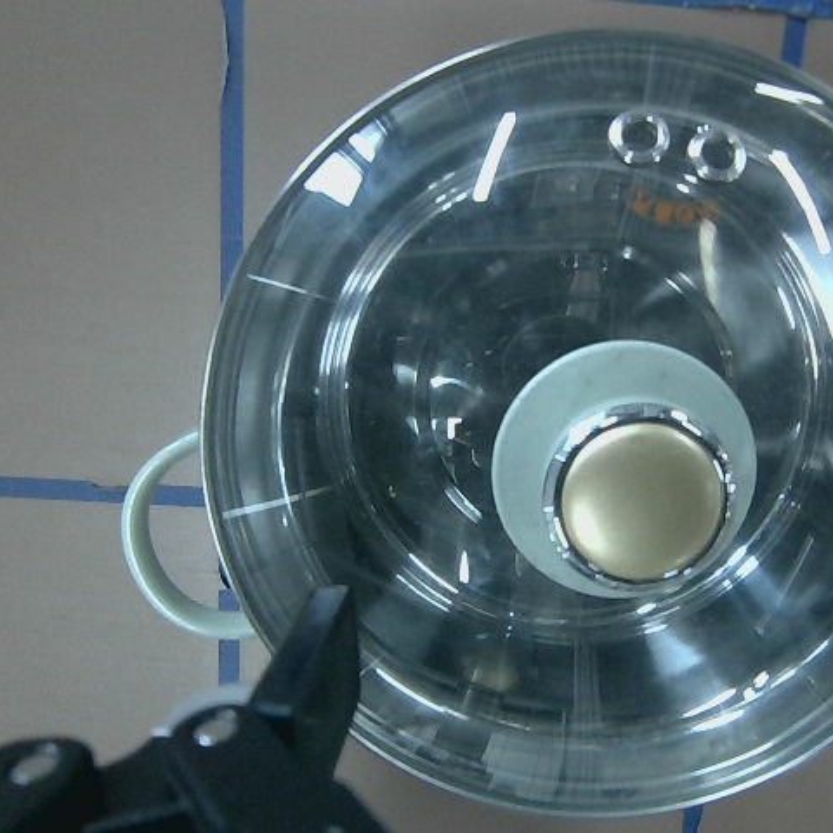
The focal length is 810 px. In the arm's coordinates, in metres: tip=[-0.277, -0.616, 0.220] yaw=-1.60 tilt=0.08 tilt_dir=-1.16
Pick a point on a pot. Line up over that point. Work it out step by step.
Pot: at (606, 356)
Where the gripper would land: (581, 558)
Error right in the image ~ 0.010 m
Error up in the image ~ 0.043 m
Image right, in the arm's axes = (cos(yaw), sin(yaw)) = (cos(-1.60), sin(-1.60)) = (-0.029, -1.000)
Image up, in the arm's axes = (-sin(yaw), cos(yaw)) = (1.000, -0.029)
Move = error right * image right + error up * image up = 0.010 * (-0.029, -1.000) + 0.043 * (1.000, -0.029) = (0.043, -0.011) m
Goal = tip + move = (-0.277, -0.616) + (0.043, -0.011) = (-0.234, -0.627) m
Distance to move = sqrt(0.043**2 + (-0.011)**2) = 0.044 m
Already lined up (within 0.02 m)? 0.044 >= 0.02, so no
